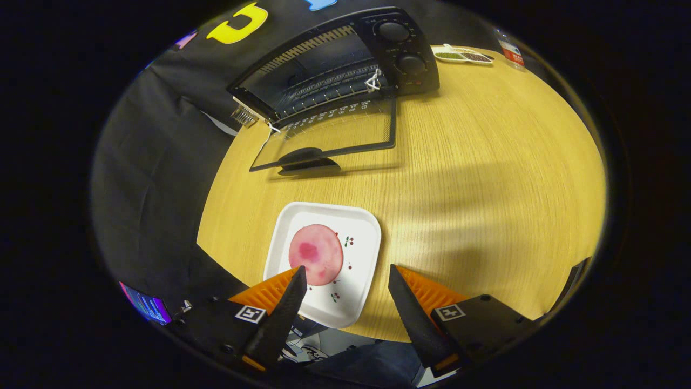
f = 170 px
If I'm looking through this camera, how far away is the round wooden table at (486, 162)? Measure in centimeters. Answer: 14 centimeters.
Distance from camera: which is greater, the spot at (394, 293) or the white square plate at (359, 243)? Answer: The white square plate at (359, 243).
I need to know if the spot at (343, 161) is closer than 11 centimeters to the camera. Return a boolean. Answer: False
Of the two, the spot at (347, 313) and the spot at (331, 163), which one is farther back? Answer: The spot at (331, 163).
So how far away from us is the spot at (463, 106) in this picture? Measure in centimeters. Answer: 17 centimeters.
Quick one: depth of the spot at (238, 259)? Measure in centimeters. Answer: 28 centimeters.
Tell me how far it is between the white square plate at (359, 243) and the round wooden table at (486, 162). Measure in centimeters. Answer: 18 centimeters.
